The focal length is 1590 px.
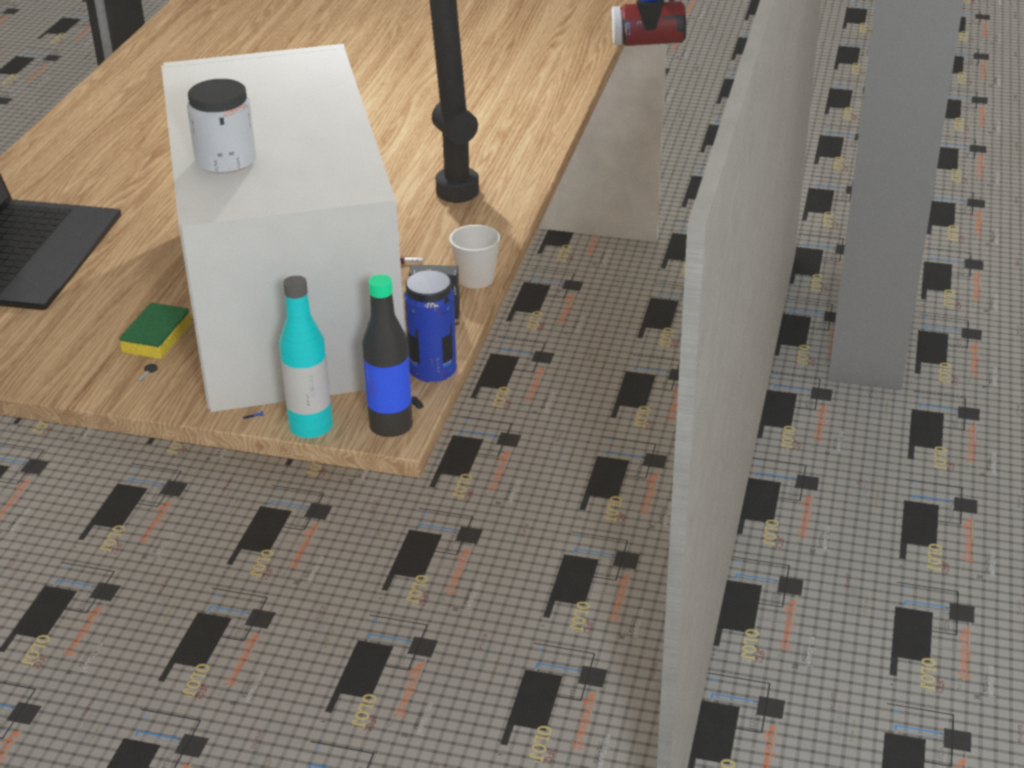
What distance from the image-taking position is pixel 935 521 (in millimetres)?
3151

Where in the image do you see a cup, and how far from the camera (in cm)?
(475, 254), 239.8 cm

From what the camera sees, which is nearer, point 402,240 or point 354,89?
point 354,89

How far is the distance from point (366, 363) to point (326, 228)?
0.604ft

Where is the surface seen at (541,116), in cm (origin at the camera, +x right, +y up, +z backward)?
(5.4, 49.3, -292.3)

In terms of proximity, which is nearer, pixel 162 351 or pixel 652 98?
pixel 162 351

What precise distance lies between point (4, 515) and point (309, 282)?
139.2cm

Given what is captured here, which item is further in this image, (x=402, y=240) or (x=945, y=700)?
(x=945, y=700)

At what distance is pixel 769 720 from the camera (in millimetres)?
2735

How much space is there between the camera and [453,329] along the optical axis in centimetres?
221.4

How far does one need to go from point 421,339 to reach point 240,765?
912 millimetres

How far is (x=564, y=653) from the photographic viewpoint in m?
2.872

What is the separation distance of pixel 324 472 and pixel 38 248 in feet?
3.087

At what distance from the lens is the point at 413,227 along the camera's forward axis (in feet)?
8.532

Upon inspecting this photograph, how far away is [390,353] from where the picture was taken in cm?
206.6

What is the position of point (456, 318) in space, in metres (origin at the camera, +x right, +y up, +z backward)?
(-0.083, 0.098, -2.374)

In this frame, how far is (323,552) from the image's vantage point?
3.104 meters

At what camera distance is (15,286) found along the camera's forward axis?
8.034ft
